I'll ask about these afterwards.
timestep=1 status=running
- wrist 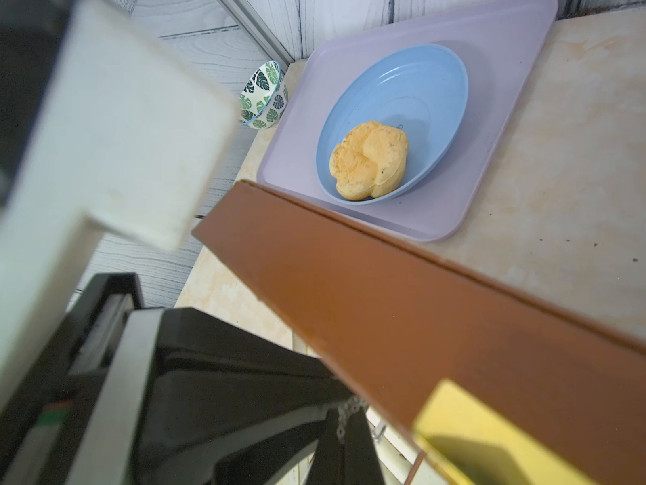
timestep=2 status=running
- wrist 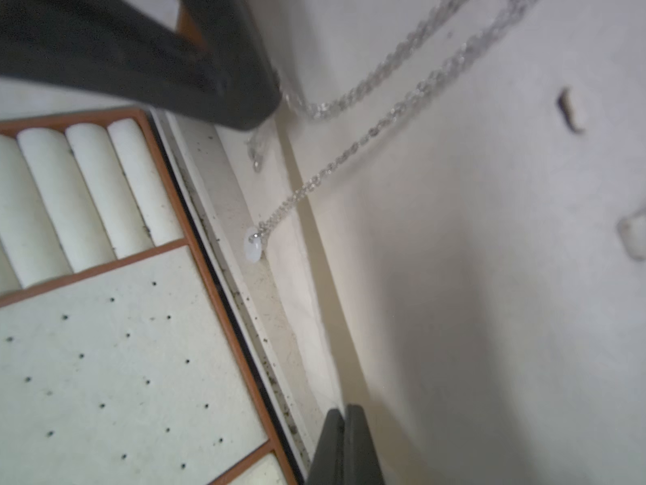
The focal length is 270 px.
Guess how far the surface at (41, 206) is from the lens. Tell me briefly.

Estimated at 11.7 centimetres.

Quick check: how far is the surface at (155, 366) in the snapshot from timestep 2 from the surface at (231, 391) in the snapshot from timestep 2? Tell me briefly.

Best guess: 3.2 centimetres.

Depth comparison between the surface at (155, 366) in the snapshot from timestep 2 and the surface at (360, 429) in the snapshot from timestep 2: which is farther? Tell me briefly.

Probably the surface at (155, 366) in the snapshot from timestep 2.

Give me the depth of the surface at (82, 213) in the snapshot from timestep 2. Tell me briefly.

Roughly 12.1 centimetres.

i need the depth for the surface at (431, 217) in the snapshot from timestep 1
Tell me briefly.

Approximately 27.3 centimetres.

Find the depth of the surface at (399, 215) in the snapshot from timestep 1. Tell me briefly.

The surface at (399, 215) in the snapshot from timestep 1 sits about 29.8 centimetres away.

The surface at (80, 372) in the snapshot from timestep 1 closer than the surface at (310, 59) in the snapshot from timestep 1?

yes

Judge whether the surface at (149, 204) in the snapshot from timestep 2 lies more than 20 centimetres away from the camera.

no

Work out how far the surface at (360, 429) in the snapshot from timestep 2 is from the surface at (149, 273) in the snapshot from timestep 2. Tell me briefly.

About 10.7 centimetres, straight-line.

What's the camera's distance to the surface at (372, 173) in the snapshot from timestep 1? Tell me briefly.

It's roughly 29.6 centimetres from the lens.

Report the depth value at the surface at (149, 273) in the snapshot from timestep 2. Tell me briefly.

12.4 centimetres from the camera.

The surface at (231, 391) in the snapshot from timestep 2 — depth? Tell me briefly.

It's 11.9 centimetres away.

